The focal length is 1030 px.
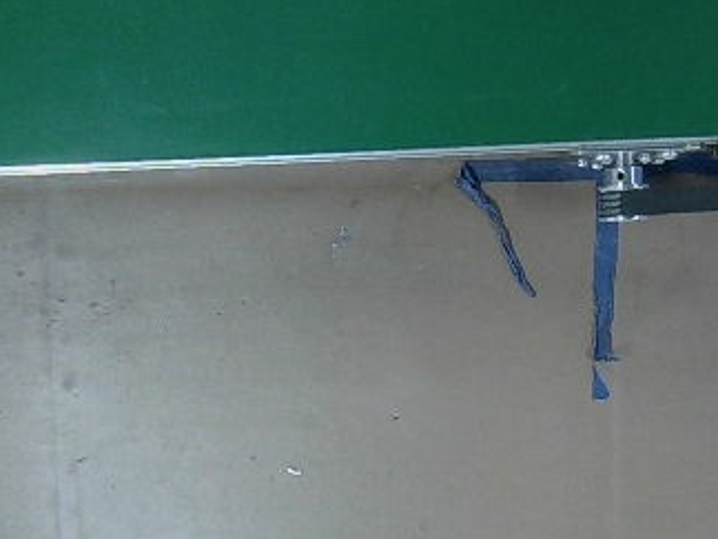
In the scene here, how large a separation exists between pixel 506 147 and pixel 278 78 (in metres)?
0.089

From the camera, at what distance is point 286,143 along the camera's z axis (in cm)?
39.4

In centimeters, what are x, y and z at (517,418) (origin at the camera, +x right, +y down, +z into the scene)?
(7.1, 6.7, 45.7)

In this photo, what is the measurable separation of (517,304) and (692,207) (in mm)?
91

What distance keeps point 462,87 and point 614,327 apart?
135mm

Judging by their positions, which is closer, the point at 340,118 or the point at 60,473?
the point at 340,118

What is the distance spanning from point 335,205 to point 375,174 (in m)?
0.022

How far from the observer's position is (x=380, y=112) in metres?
0.391

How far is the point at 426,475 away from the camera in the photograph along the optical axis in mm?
461

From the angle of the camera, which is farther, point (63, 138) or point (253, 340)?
point (253, 340)

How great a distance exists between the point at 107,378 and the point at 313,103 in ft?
0.558

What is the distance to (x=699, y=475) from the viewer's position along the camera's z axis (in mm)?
448

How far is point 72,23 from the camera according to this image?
405 mm

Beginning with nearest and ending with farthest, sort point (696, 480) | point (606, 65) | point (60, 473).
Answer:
1. point (606, 65)
2. point (696, 480)
3. point (60, 473)

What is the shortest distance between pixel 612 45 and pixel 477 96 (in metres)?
0.052

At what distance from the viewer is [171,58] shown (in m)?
0.401

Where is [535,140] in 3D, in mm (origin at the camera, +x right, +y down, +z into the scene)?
(65, -47, 385)

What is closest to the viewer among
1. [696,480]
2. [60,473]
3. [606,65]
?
[606,65]

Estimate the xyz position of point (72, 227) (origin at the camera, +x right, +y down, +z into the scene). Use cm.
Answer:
(-13.0, -1.9, 47.8)

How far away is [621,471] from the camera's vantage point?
45.2cm

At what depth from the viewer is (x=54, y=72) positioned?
15.97 inches

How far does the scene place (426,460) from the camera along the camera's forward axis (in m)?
0.461

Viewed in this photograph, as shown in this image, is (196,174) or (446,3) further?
(196,174)
